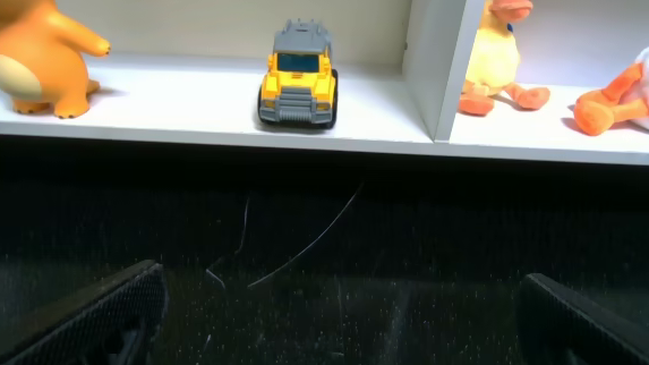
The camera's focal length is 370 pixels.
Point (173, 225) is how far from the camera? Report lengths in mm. 333 millimeters
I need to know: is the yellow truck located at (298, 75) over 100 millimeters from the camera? yes
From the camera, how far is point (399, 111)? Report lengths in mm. 338 millimeters
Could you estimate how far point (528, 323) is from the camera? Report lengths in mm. 93 millimeters
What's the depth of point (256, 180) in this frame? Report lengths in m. 0.40 meters
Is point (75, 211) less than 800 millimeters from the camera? yes
